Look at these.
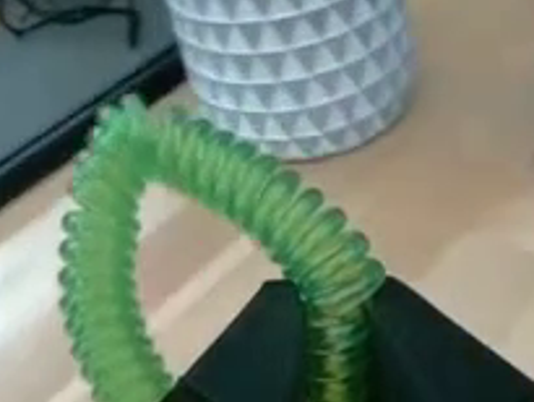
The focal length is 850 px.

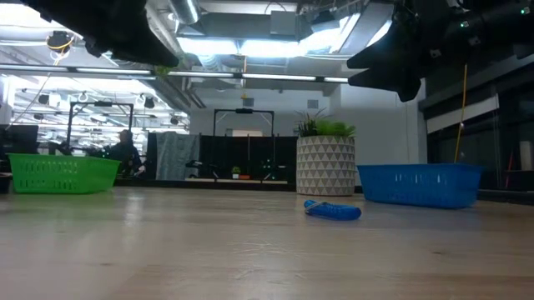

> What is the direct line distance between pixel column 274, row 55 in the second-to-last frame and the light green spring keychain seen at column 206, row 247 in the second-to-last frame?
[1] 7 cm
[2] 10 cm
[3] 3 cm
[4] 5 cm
2
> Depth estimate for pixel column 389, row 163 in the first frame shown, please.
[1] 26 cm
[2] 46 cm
2
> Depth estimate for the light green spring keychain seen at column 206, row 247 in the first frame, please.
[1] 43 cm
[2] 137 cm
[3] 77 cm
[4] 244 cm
1
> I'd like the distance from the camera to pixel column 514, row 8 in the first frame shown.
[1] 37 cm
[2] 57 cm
2
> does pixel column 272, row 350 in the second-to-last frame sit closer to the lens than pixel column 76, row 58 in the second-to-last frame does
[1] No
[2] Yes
2
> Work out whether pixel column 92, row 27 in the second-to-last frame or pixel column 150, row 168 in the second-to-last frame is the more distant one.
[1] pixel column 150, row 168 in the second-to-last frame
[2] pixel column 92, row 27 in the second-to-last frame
2
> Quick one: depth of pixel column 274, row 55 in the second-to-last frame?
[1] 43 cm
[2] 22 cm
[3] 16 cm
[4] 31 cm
1
